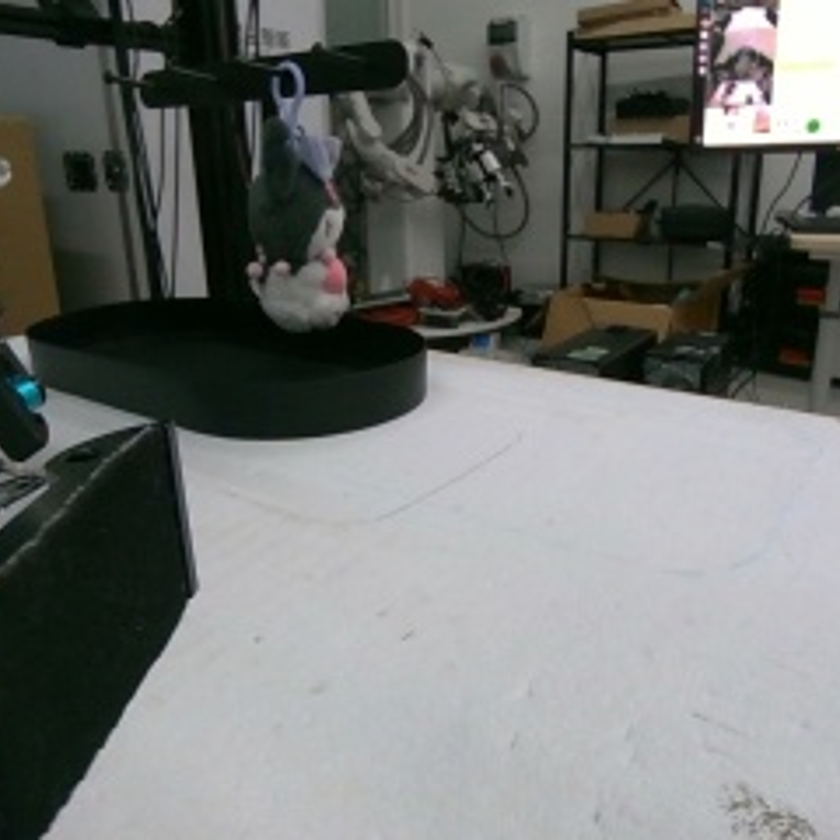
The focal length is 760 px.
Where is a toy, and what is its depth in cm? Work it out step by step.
Position in the image: (295, 211)
Edge pixels: (250, 199), (334, 196)
Span in pixels = sqrt((334 - 250)^2 + (199 - 196)^2) = 84 px
True span: about 5.2 cm
Distance = focal length * true span / span in pixels = 760 * 5.2 / 84 = 47.0 cm
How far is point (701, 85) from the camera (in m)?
1.61
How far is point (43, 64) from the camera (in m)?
2.01
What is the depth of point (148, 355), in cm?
54.4
